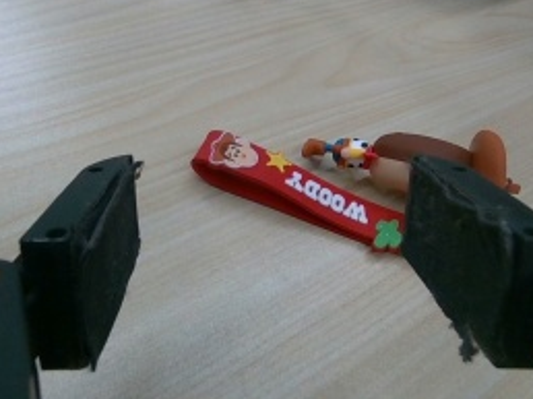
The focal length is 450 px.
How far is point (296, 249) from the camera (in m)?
0.155
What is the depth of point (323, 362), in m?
0.130
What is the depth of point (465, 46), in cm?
26.7
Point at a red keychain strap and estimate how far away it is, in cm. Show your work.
Location: (248, 170)
Endpoints: (291, 214), (309, 172)
Size in pixels = sqrt((309 - 291)**2 + (214 - 172)**2) = 46 px
Actual size ~ 1.7 cm
Depth = focal length * actual size / size in pixels = 450 * 1.7 / 46 = 16.6 cm
